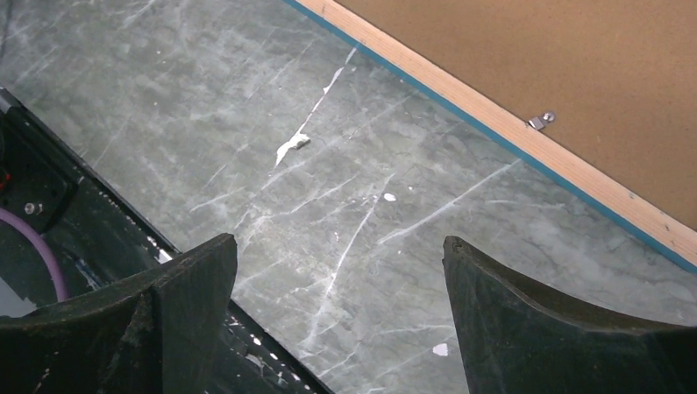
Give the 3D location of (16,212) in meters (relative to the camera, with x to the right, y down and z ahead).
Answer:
(-0.298, 0.014, 0.341)

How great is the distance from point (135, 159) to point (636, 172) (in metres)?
0.364

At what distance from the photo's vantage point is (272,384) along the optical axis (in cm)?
27.7

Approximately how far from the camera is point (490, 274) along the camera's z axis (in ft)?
0.322

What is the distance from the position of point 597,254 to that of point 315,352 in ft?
0.642

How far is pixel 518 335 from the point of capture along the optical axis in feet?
0.259

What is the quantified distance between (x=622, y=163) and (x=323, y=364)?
231mm

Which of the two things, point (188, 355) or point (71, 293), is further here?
point (71, 293)

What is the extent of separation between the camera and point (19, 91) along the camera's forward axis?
0.363m

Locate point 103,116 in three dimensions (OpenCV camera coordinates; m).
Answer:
(-0.216, -0.071, 0.335)

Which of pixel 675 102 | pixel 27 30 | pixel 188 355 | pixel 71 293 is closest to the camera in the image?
pixel 188 355

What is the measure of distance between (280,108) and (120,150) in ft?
0.497

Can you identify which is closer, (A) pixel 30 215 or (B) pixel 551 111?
(B) pixel 551 111

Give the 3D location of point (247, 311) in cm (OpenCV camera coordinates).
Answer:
(-7.6, 8.6, 28.7)

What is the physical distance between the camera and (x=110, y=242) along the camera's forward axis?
32.2 cm

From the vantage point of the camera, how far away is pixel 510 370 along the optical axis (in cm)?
8.3

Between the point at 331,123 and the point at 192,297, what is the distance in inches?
7.49

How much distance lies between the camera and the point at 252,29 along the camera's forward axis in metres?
0.299

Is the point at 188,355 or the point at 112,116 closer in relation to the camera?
the point at 188,355

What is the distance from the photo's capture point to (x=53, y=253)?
33.3 cm

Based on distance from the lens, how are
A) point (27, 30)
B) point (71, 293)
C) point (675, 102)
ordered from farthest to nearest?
point (27, 30) > point (71, 293) > point (675, 102)

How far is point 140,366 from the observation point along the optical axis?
0.084 m

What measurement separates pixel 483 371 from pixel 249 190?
22.8 cm
